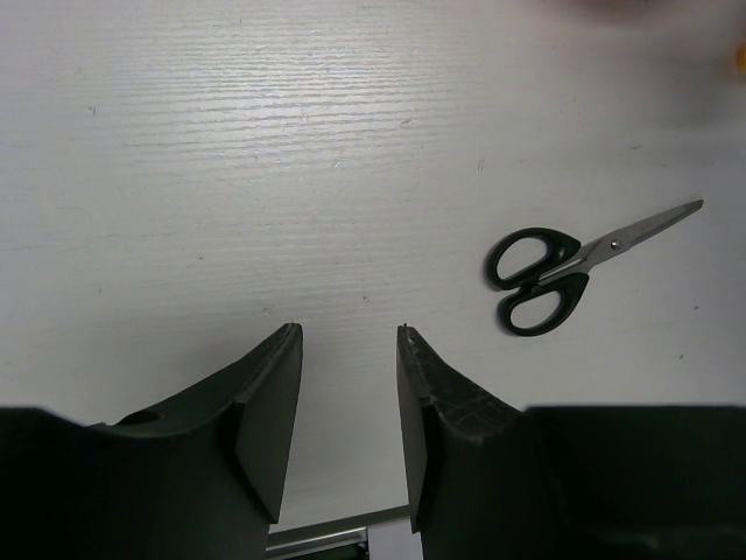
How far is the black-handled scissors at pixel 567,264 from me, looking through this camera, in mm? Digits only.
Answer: 276
